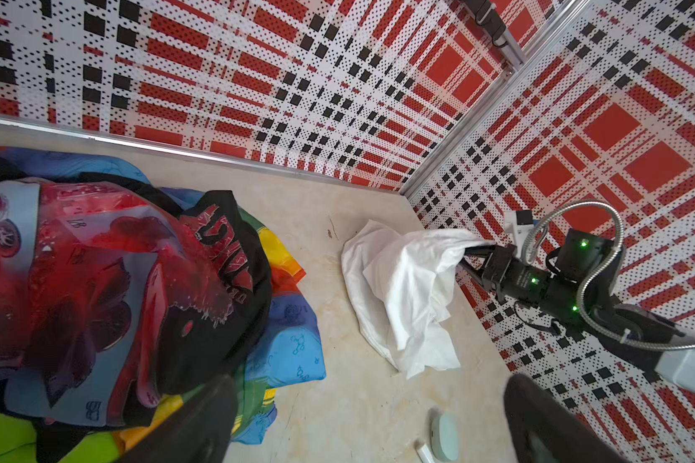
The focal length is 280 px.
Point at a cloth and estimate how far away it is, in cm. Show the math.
Location: (399, 269)
Edge pixels: (388, 360), (420, 231)
Size in the image = √((420 - 388)² + (360 - 231)²) = 133 px
Real size ≈ 21.8 cm
Distance = focal length × real size / size in the image = 280 × 21.8 / 133 = 45.9 cm
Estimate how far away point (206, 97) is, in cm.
48.4
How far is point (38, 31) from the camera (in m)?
0.338
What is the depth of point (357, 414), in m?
0.400
